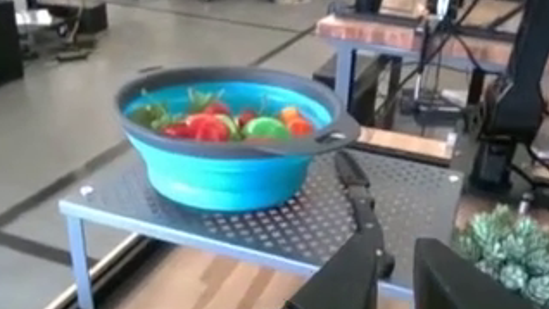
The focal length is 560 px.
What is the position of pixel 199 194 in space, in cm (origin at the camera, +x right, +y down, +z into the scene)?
(-5.8, 3.2, 45.8)

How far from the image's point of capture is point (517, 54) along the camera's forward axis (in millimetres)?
697

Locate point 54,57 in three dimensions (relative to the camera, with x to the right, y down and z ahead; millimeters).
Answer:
(-1546, -683, 4214)

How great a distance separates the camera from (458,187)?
538 millimetres

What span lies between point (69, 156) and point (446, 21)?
1917 mm

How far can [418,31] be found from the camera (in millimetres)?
1740

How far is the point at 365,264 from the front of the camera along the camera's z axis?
89mm

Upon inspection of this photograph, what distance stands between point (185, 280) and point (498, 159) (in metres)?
0.47

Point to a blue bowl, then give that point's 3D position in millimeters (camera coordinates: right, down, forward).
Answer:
[233, 144], at (-28, -7, 415)

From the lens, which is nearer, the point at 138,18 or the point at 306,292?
the point at 306,292

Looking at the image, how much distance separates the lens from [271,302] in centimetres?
58.1

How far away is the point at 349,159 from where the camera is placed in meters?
0.58

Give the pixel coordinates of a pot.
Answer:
(227,176)

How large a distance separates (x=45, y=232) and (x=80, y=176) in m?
0.46

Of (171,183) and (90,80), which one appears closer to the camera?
(171,183)

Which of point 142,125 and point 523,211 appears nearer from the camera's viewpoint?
point 142,125

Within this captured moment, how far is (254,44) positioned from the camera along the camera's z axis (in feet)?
15.52

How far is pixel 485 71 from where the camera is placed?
1.70 meters

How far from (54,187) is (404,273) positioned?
240.1cm
